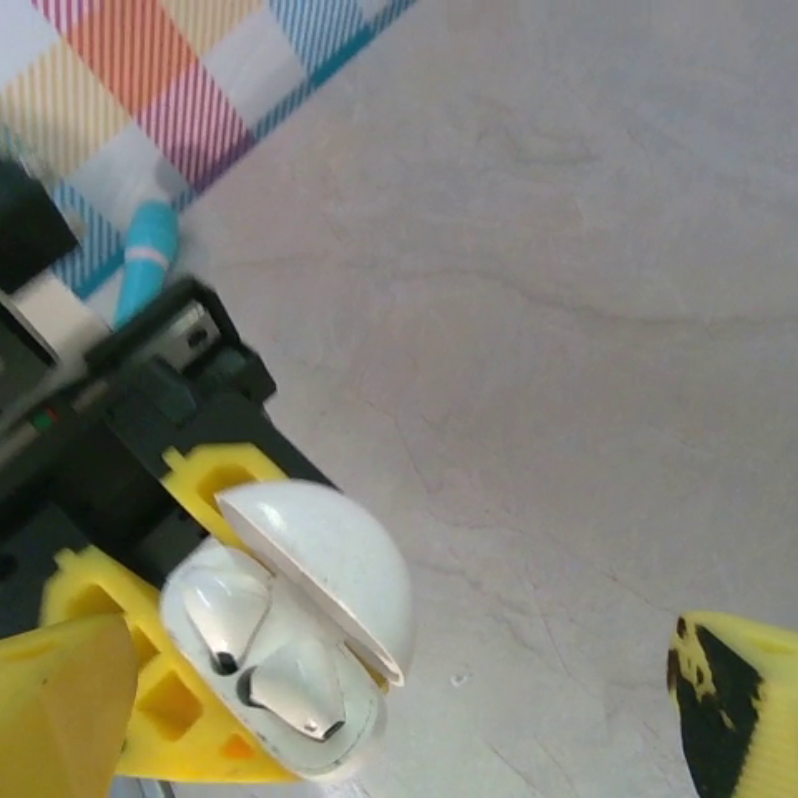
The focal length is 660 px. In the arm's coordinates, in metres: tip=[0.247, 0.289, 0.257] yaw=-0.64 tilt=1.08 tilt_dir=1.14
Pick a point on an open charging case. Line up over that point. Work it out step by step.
Open charging case: at (325, 572)
Going straight down, the gripper lands at: (602, 765)
Gap right in the picture ≈ -0.014 m
Gap up in the picture ≈ 0.013 m
Picture right, in the arm's axes = (cos(yaw), sin(yaw)) = (cos(-0.64), sin(-0.64)) = (0.802, -0.597)
Picture up, in the arm's axes = (-sin(yaw), cos(yaw)) = (0.597, 0.802)
Move = gap right × picture right + gap up × picture up = -0.014 × (0.802, -0.597) + 0.013 × (0.597, 0.802) = (-0.003, 0.019) m
Goal = tip + move = (0.247, 0.289) + (-0.003, 0.019) = (0.244, 0.308) m
Length of the move = √((-0.003)² + 0.019²) = 0.019 m
Lined up before the move (within 0.02 m)? 0.019 < 0.02, so yes
